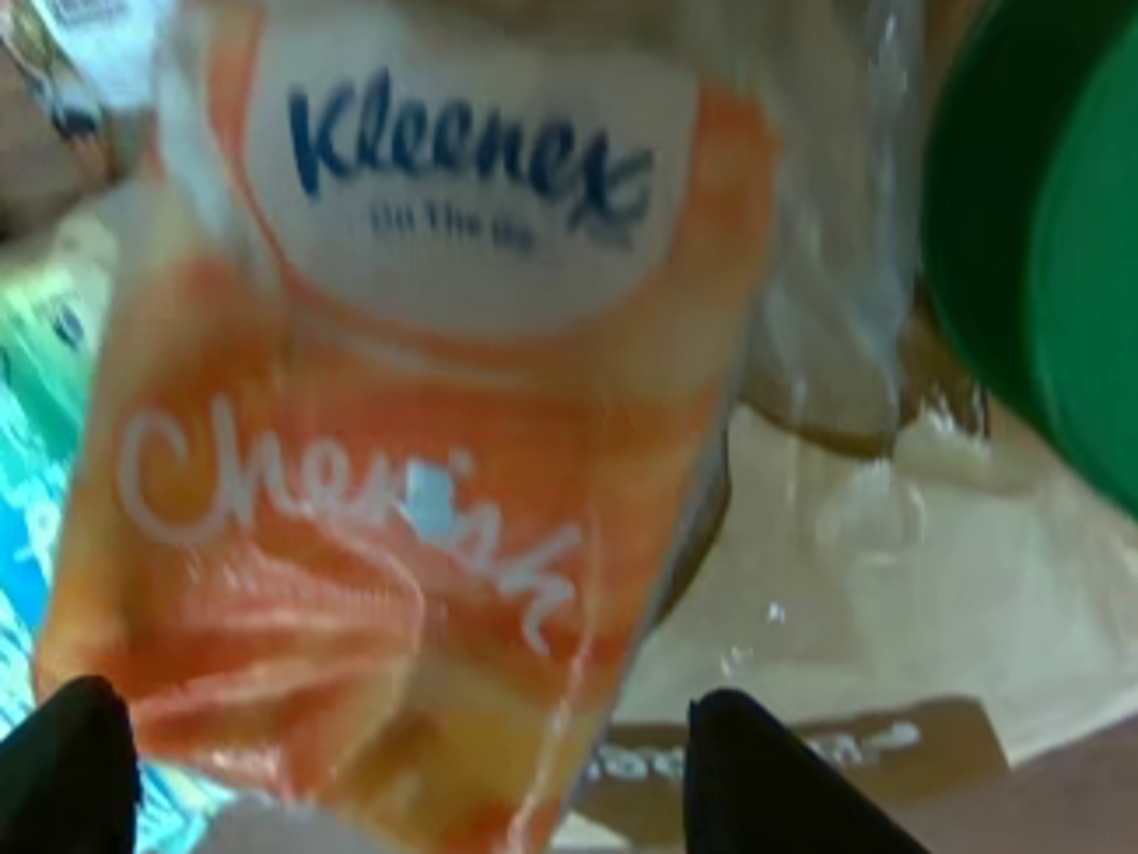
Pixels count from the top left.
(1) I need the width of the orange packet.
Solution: 5.1cm wide.
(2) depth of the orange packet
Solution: That's 8.9cm.
